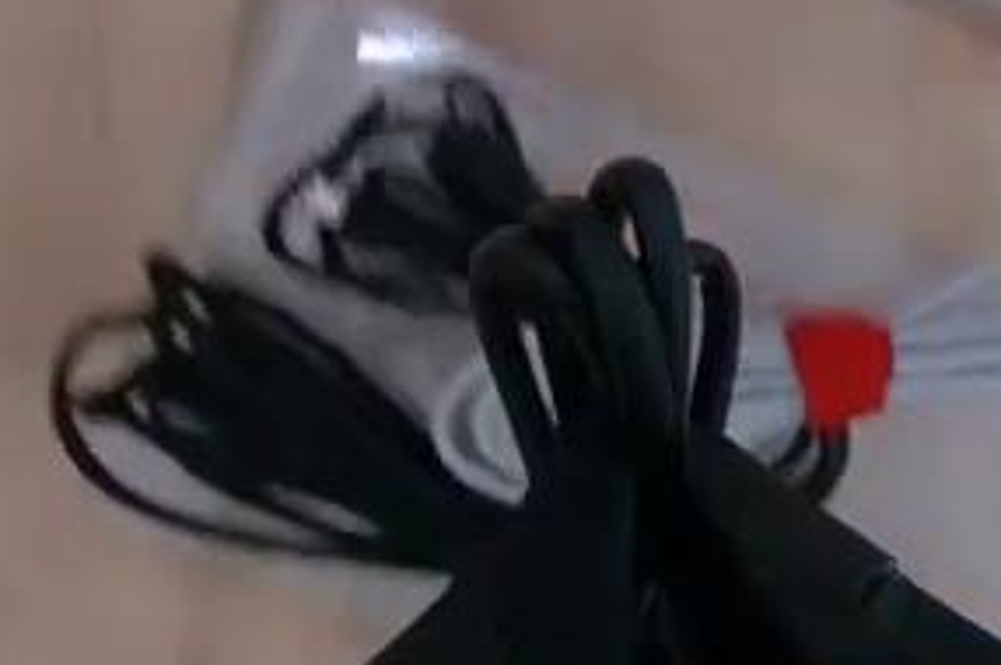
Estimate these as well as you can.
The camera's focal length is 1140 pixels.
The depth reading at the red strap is 20 centimeters.
